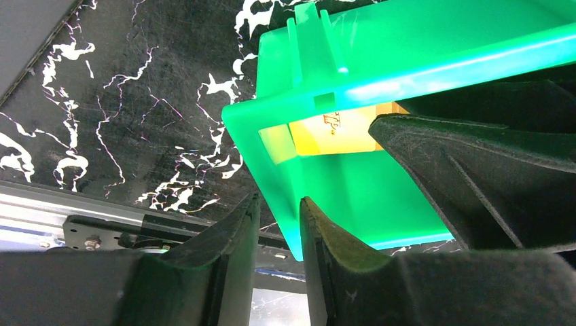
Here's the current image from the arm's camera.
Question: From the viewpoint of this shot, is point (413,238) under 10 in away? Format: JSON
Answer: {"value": true}

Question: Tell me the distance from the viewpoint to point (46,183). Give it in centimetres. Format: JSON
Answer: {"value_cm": 24.8}

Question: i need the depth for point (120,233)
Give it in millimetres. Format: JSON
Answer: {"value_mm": 310}

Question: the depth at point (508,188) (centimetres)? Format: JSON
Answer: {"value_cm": 11.6}

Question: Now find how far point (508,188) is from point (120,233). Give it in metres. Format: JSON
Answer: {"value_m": 0.333}

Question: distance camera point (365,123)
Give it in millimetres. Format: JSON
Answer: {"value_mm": 181}

